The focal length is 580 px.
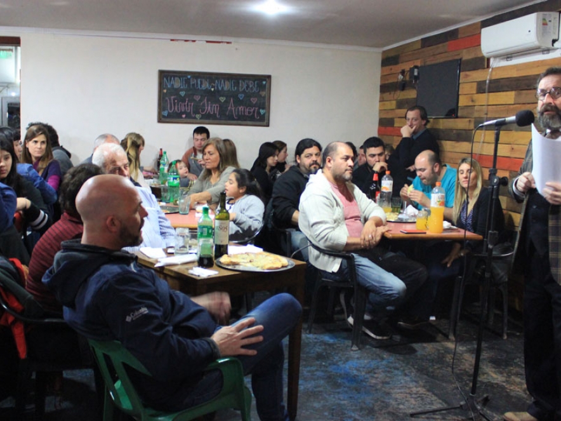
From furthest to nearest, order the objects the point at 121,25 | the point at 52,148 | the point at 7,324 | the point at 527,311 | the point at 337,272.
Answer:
1. the point at 121,25
2. the point at 52,148
3. the point at 337,272
4. the point at 527,311
5. the point at 7,324

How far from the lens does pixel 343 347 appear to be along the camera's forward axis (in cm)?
376

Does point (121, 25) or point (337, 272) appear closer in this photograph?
point (337, 272)

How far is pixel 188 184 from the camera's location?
624cm

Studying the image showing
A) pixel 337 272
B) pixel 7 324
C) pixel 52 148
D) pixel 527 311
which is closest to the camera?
pixel 7 324

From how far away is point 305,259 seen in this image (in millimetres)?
4176

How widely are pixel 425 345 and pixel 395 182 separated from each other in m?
2.33

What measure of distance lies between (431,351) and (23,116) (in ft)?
19.2

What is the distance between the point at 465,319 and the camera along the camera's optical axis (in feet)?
14.7

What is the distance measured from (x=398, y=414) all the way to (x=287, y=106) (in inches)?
215

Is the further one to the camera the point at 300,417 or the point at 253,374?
the point at 300,417

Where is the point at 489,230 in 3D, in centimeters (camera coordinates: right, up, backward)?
(92, -9, -255)

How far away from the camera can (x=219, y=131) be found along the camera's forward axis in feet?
25.1

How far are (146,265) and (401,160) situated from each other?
13.3ft

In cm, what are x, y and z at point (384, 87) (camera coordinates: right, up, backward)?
(140, 166, -779)

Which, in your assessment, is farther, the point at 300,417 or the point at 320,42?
the point at 320,42

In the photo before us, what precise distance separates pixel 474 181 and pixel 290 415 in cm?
251

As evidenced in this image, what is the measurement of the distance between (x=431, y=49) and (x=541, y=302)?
14.6 ft

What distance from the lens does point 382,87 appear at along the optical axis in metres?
7.83

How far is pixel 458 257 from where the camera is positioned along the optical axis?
428 cm

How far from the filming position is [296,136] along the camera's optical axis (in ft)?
25.6

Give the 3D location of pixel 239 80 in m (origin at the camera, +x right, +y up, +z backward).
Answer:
(-0.54, 1.70, -7.54)

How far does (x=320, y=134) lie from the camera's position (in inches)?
309
